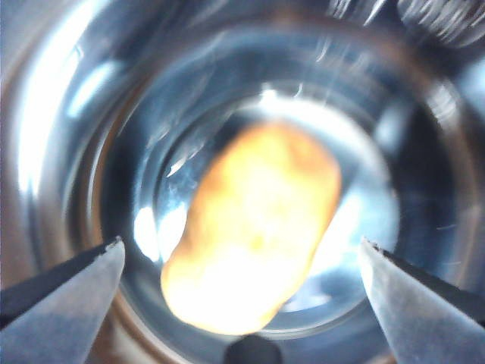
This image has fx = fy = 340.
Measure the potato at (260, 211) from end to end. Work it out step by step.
True span ≈ 8.4 cm
Opposite edges: (209, 330), (296, 129)
Span in the image = √((296 − 209)² + (330 − 129)²) = 219 px
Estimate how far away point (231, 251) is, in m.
0.119
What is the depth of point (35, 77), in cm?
12.6
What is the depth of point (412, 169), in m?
0.177
